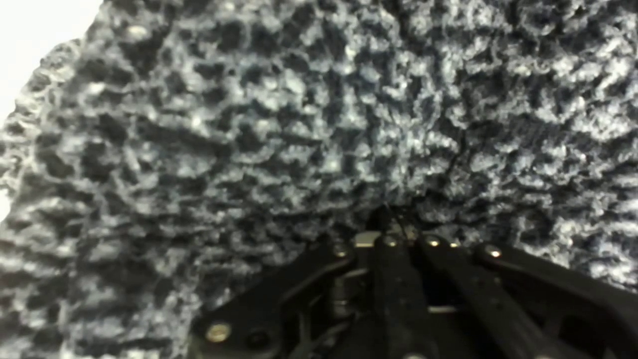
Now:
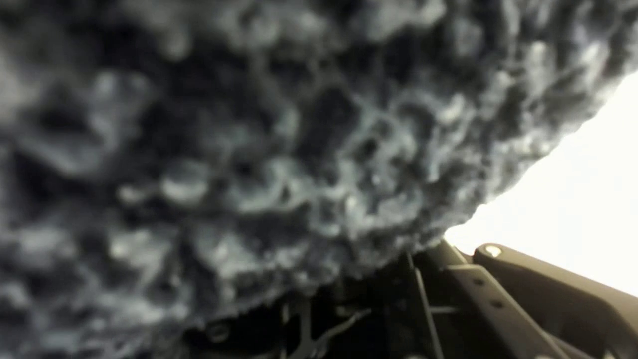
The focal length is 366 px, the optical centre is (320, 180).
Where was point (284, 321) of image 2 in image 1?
on the gripper
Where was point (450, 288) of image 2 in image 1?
on the gripper
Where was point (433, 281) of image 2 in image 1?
on the gripper
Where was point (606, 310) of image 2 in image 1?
on the gripper
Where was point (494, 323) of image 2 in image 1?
on the gripper
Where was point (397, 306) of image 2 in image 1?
on the gripper
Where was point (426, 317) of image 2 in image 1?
on the gripper
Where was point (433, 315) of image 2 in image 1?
on the gripper
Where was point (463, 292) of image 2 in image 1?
on the gripper
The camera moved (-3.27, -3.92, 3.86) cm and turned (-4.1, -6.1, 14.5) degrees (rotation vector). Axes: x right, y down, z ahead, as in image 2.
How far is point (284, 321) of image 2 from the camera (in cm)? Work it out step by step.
Same point in image 1: it moves with the camera, so can't triangulate
Estimated depth: about 9.6 cm
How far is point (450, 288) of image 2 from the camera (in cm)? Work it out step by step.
Same point in image 1: it moves with the camera, so can't triangulate
Estimated depth: about 10.0 cm
